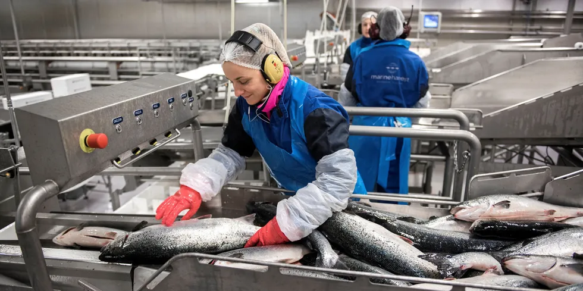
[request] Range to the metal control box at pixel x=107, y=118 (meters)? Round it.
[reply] In this image, the depth of the metal control box at pixel x=107, y=118 is roughly 1.2 metres.
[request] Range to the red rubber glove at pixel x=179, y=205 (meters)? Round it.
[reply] In this image, the depth of the red rubber glove at pixel x=179, y=205 is roughly 1.6 metres.
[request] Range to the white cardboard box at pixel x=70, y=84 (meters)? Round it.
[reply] In this image, the depth of the white cardboard box at pixel x=70, y=84 is roughly 3.7 metres.
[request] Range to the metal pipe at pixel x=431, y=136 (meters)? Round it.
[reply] In this image, the depth of the metal pipe at pixel x=431, y=136 is roughly 1.8 metres.
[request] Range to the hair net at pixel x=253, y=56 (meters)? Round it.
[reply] In this image, the depth of the hair net at pixel x=253, y=56 is roughly 1.5 metres.
